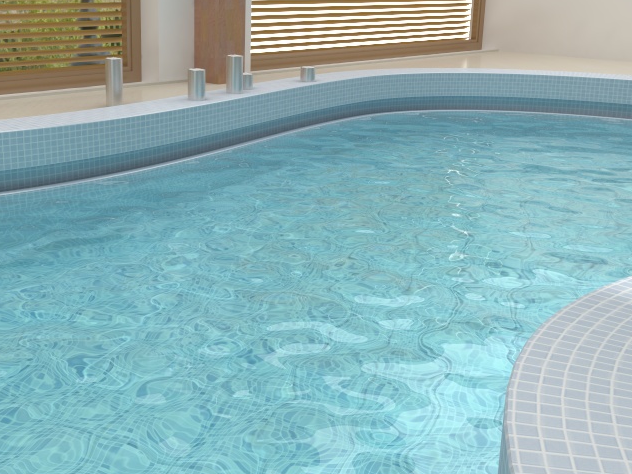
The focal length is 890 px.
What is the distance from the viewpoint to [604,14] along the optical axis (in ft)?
33.0

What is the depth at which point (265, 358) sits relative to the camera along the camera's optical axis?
2.74m

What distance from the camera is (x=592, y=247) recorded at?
402cm

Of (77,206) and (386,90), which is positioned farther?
(386,90)

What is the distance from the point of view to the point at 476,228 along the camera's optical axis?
4.24 m

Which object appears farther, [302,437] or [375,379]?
[375,379]

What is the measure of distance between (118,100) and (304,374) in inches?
143

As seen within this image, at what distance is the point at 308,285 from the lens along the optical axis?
339cm

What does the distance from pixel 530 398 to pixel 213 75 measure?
5.72 metres

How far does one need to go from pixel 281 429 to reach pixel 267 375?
0.32 metres

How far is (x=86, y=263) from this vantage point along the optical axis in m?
3.52

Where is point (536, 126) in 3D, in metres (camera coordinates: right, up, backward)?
(1.74, 0.88, -7.16)

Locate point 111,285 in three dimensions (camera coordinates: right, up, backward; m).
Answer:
(-0.77, -0.18, -3.30)

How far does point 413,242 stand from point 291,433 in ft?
5.95

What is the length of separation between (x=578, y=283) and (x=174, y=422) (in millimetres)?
1870

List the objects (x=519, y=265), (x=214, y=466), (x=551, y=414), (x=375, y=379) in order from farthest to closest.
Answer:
(x=519, y=265) > (x=375, y=379) > (x=214, y=466) > (x=551, y=414)

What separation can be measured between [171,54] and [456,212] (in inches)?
135

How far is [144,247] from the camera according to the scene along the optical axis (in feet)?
12.3

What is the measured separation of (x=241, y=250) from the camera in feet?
12.4

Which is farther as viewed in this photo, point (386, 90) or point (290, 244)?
point (386, 90)

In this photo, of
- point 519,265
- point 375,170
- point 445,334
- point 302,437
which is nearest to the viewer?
point 302,437

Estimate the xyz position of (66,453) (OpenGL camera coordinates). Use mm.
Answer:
(-613, -532, -2155)

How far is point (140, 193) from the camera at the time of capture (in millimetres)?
4652
